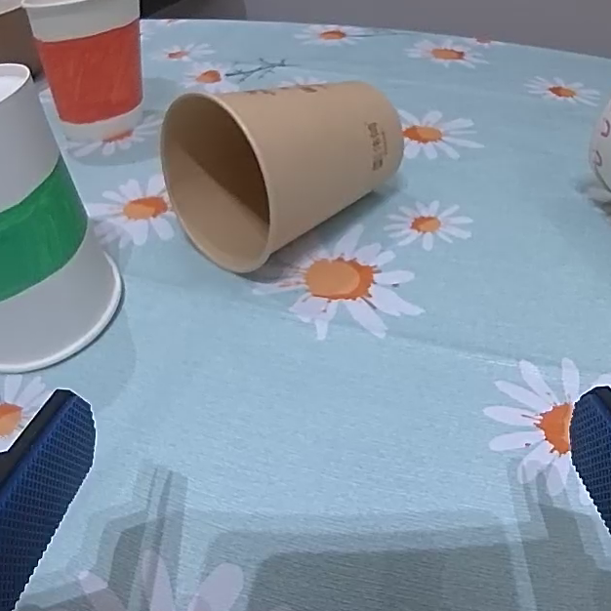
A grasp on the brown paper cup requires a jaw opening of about 6 centimetres.
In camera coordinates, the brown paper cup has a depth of 21 centimetres.
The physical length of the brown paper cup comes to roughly 10 centimetres.
